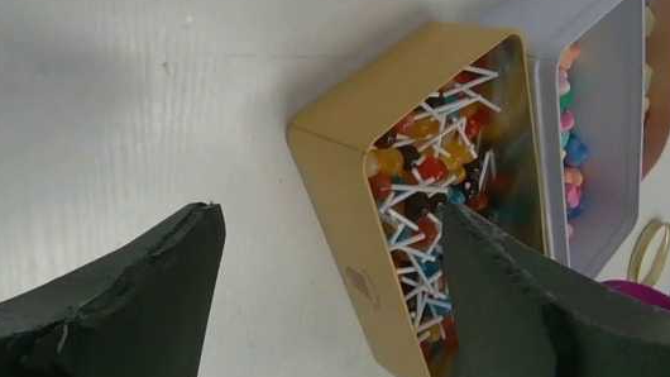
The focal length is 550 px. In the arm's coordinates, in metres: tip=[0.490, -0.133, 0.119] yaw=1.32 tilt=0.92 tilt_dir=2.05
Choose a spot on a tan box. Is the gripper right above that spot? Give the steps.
Tan box: at (333, 133)
Going straight down, the gripper lands at: (166, 142)
Gap right in the picture ~ 0.055 m
Gap up in the picture ~ 0.000 m
Picture right, in the arm's axes = (cos(yaw), sin(yaw)) = (cos(1.32), sin(1.32)) = (0.248, 0.969)
Picture up, in the arm's axes = (-sin(yaw), cos(yaw)) = (-0.969, 0.248)
Move = gap right * picture right + gap up * picture up = 0.055 * (0.248, 0.969) + 0.000 * (-0.969, 0.248) = (0.014, 0.053) m
Goal = tip + move = (0.490, -0.133) + (0.014, 0.053) = (0.504, -0.080) m
Distance to move = sqrt(0.014**2 + 0.053**2) = 0.055 m
Lined up (within 0.02 m)? 0.055 >= 0.02, so no
